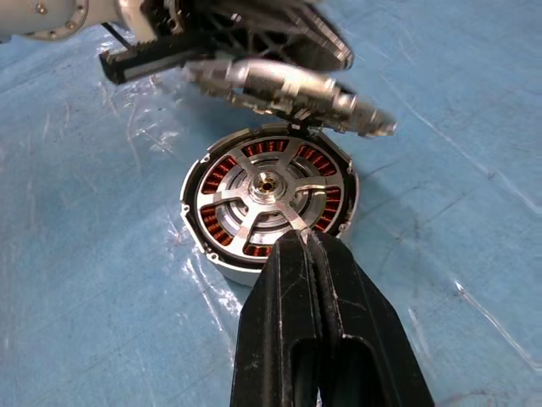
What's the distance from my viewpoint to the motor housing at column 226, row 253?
159 millimeters.
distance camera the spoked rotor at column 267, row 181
Somewhere near 172 millimeters.
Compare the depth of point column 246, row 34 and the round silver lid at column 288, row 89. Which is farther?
Point column 246, row 34 is more distant.
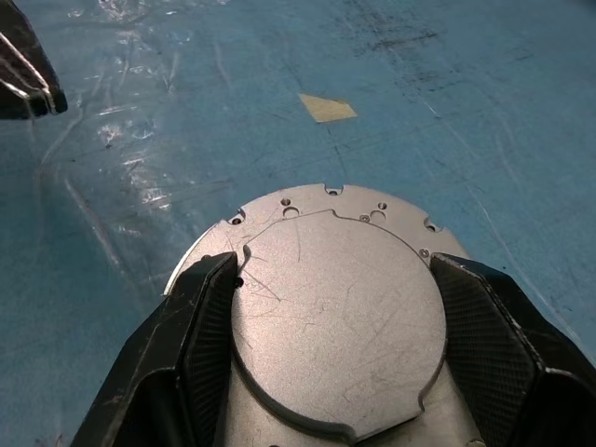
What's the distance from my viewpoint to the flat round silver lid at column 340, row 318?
87 millimeters.
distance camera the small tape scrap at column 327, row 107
Somewhere near 204 millimeters.
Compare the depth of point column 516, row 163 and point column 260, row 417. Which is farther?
Point column 516, row 163 is more distant.
